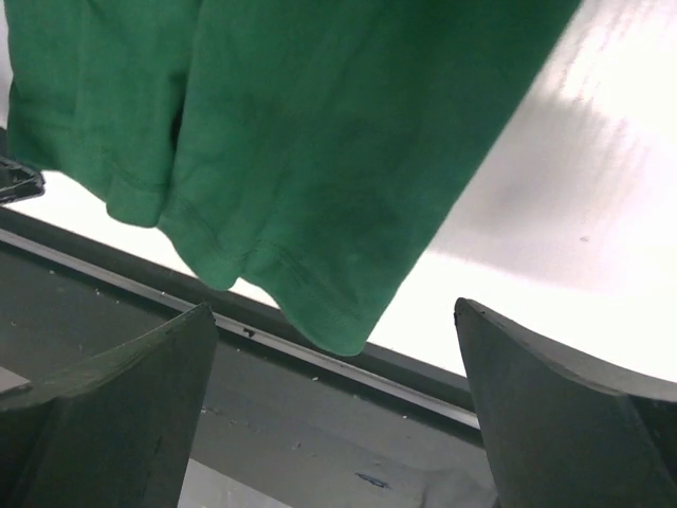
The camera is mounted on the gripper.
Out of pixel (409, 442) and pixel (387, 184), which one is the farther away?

pixel (409, 442)

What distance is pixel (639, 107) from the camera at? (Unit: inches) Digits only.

5.5

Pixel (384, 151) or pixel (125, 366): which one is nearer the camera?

pixel (125, 366)

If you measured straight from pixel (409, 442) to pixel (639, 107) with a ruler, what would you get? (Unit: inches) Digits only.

7.7

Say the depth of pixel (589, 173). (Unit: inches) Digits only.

6.0

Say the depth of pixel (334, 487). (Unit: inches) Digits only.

10.8

